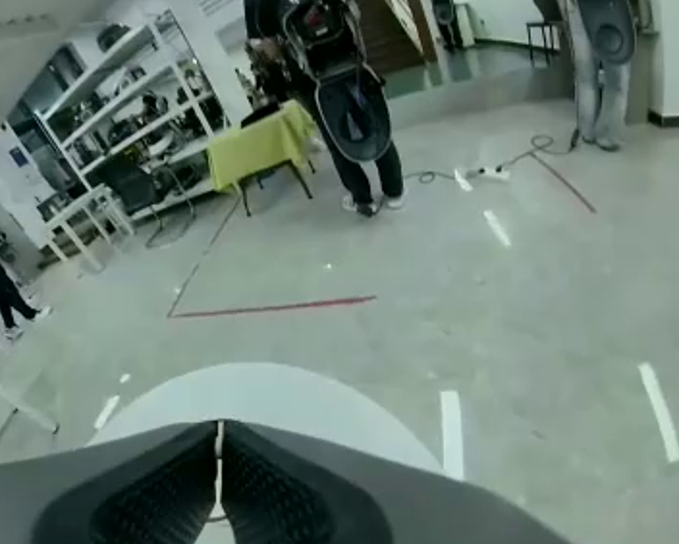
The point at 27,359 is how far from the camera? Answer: Estimated at 2.03 metres.
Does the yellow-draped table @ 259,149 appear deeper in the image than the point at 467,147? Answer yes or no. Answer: No.
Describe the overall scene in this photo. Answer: The view is tilted and shows a room with a pale, shiny floor marked with lines of red tape. Metal shelves full of assorted items stand on the left near a table with a yellow cloth, and a few people are partly visible, one of them with a dark device in front of their body. The dark jaws of the gripper fill the bottom of the picture, above a round white surface.
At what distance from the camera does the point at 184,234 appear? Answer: About 3.41 metres.
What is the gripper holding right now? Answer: Nothing that can be seen.
